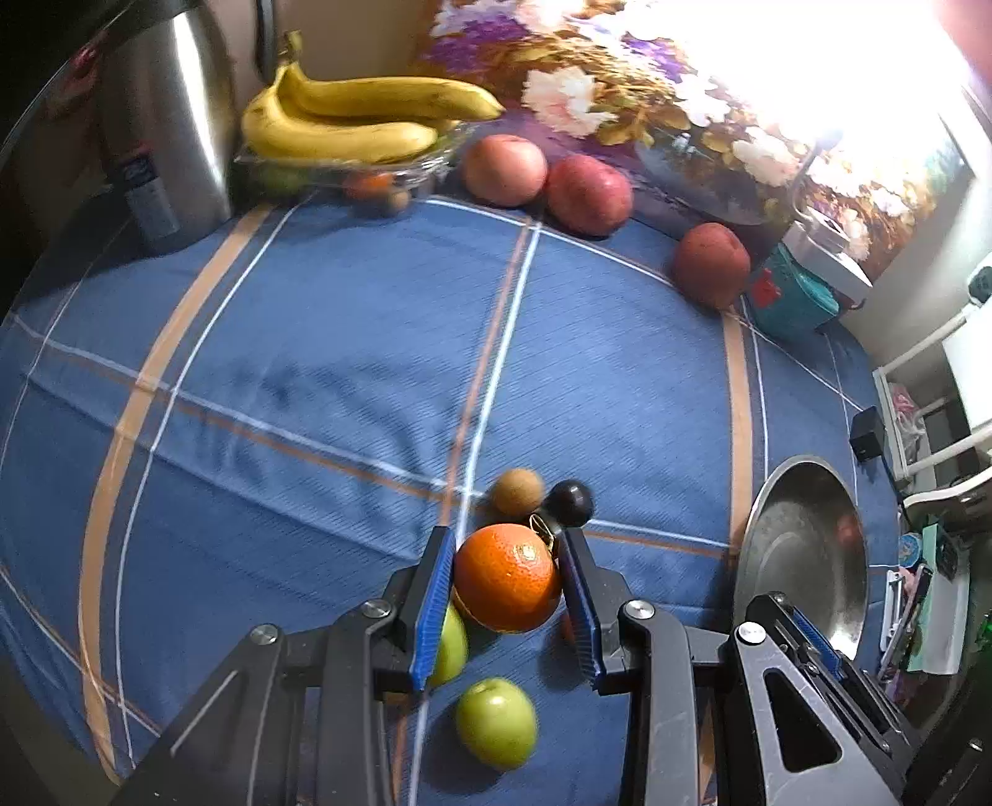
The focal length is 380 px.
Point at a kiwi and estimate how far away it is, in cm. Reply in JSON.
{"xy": [516, 491], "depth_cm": 19.0}
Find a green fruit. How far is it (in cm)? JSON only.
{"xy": [496, 723], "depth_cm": 13.6}
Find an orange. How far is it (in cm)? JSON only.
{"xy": [507, 578], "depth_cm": 9.8}
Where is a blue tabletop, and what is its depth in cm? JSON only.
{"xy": [348, 348], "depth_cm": 21.3}
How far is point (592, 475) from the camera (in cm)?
22.3
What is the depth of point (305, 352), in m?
0.21
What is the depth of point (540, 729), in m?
0.17
